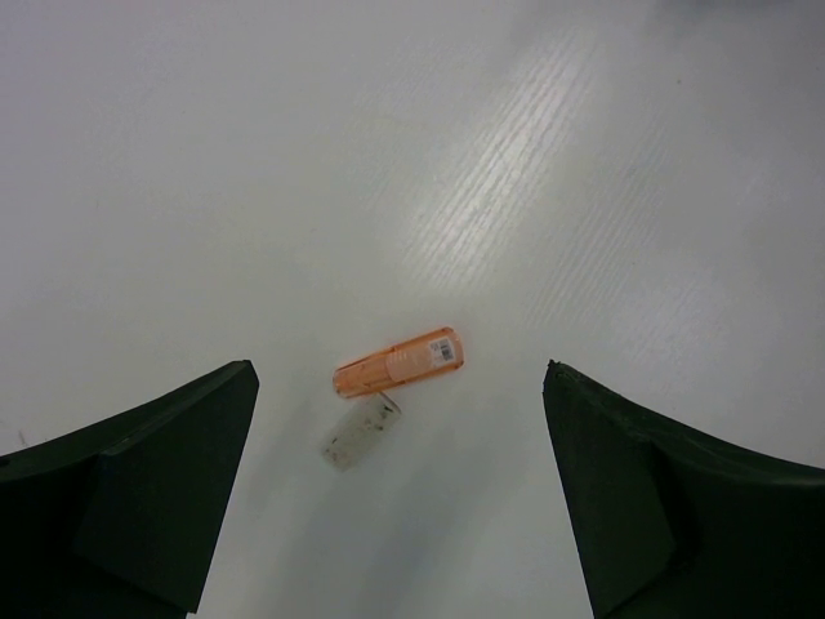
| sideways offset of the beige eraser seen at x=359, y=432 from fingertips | left by 3.0 cm |
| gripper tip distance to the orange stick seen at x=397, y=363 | 17.1 cm |
